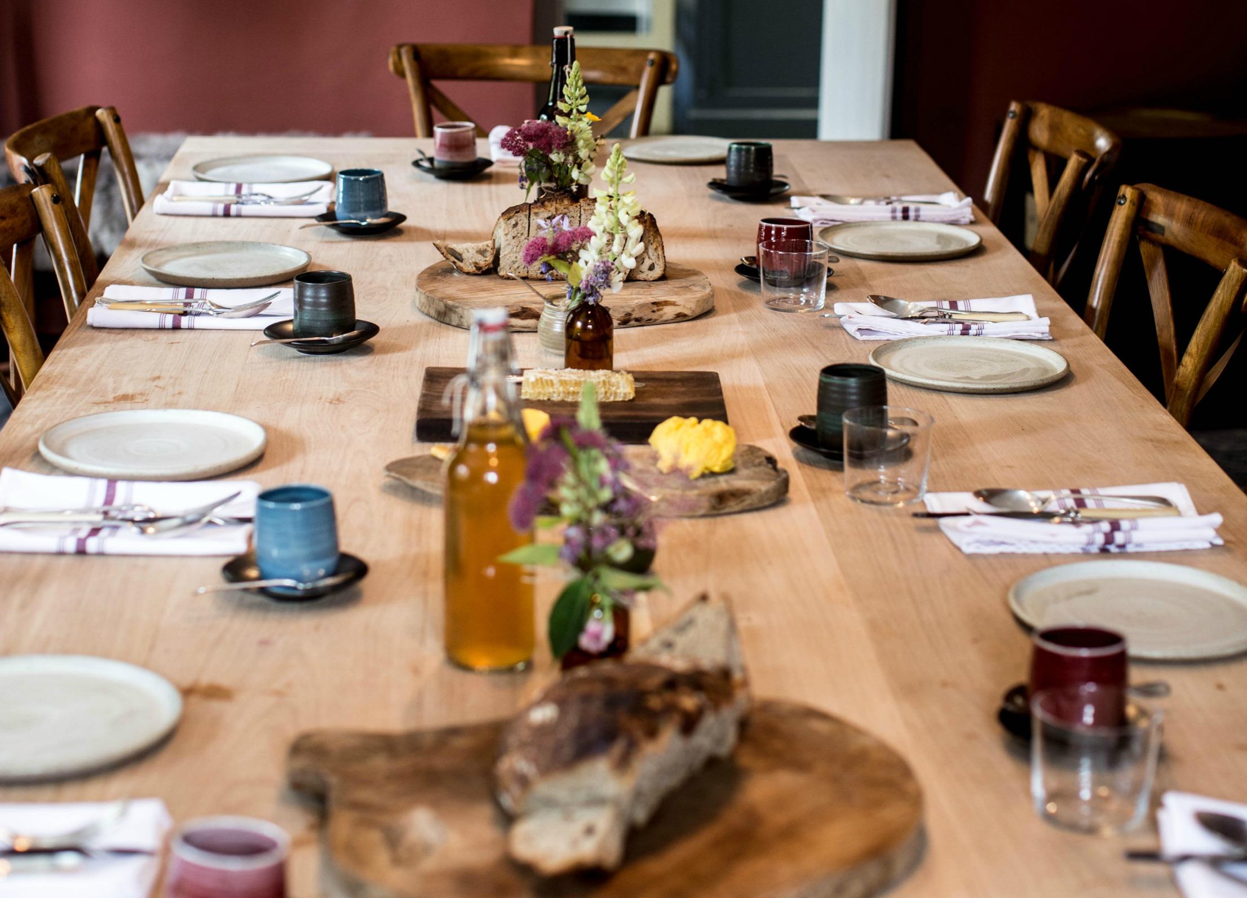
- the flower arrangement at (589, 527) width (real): 0.10 metres
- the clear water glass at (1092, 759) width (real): 0.08 metres
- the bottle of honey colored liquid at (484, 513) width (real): 0.06 metres
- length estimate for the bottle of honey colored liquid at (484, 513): 0.25 metres
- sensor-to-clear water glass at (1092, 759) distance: 1.37 metres
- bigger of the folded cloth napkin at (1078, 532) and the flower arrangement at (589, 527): the folded cloth napkin
